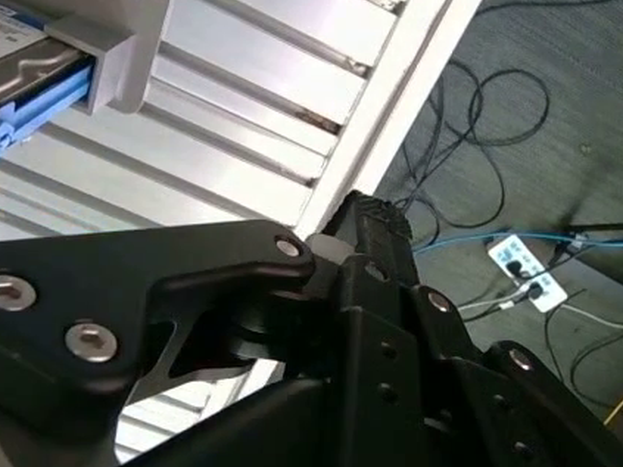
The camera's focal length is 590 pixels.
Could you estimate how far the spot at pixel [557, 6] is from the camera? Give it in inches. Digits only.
43.1
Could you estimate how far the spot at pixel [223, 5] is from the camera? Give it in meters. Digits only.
0.340
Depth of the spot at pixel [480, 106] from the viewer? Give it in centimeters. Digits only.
119.6
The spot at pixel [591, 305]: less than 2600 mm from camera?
Yep
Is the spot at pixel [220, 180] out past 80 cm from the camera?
Nope
